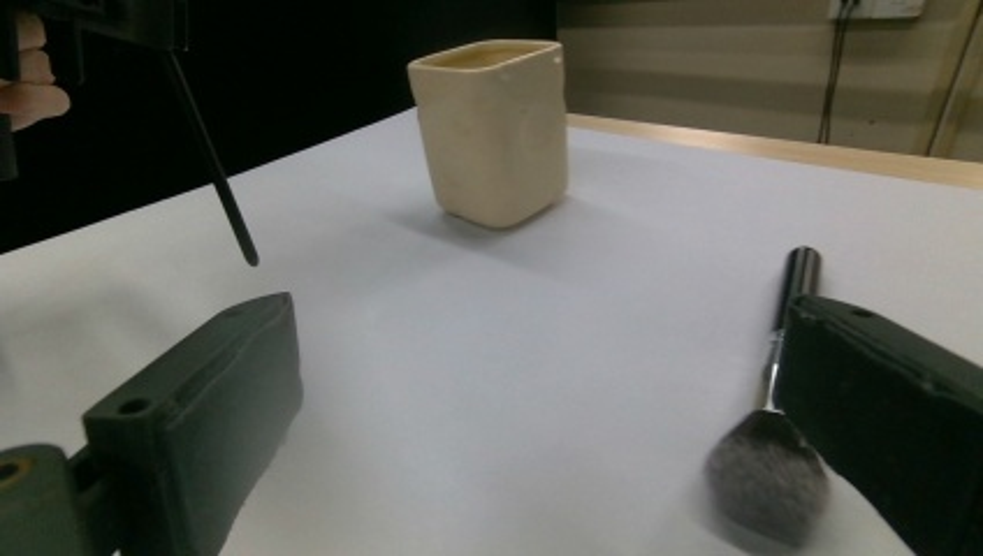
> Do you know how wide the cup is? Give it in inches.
The cup: about 3.7 in.
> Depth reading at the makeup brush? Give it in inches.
That's 5.9 in.
